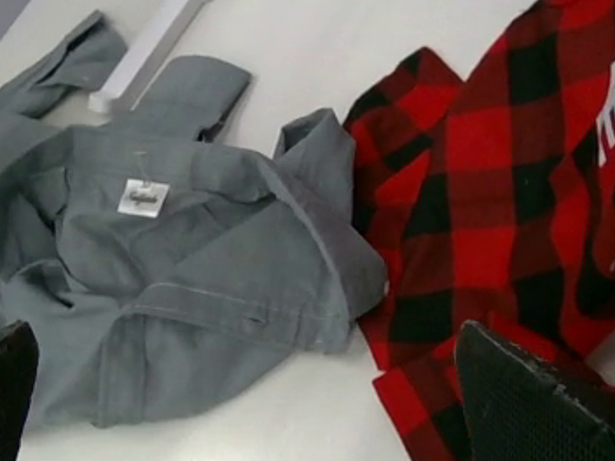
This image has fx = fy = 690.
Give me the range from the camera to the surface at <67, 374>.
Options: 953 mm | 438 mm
438 mm
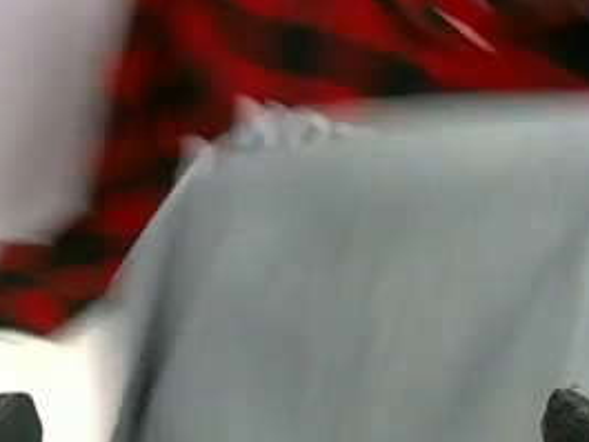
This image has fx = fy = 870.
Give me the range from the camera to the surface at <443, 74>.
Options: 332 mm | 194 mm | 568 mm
568 mm
